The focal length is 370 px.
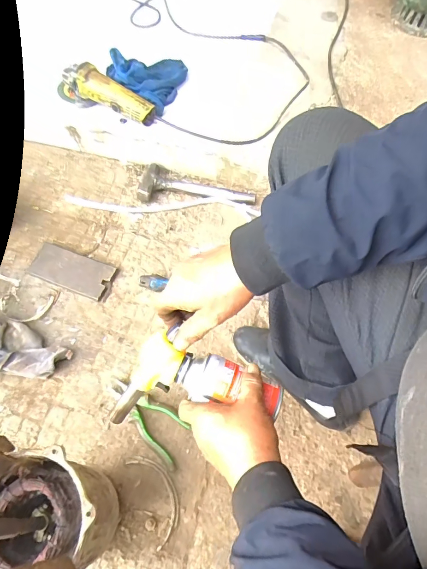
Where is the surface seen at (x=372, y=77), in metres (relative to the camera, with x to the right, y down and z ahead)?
(0.448, -0.585, 1.032)

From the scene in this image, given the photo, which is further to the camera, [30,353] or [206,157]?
[206,157]

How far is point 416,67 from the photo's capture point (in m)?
1.03

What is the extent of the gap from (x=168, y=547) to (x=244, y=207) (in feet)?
2.32

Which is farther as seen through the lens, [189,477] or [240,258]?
[189,477]

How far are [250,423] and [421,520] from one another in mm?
152

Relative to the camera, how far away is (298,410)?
26.90 inches

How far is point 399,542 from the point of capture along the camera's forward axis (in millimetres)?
287

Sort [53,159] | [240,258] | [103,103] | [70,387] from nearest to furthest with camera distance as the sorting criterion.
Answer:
[240,258], [70,387], [103,103], [53,159]

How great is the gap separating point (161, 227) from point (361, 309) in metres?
0.60

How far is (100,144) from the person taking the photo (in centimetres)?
99.6

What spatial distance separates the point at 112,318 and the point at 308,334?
0.45m

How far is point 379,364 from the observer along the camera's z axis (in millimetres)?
416

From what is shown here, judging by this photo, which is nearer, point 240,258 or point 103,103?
point 240,258

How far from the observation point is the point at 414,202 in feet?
0.97

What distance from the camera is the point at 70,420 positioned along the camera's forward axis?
703mm

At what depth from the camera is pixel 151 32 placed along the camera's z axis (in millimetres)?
1213

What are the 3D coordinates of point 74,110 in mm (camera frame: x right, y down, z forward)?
(-371, -464, 978)

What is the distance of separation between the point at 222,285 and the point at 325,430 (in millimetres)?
438

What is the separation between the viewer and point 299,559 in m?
0.24

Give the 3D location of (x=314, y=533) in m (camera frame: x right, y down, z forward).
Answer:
(0.071, 0.174, 0.256)

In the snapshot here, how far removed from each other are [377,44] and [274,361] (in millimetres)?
1016

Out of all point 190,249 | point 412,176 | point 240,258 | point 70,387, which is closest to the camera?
point 412,176
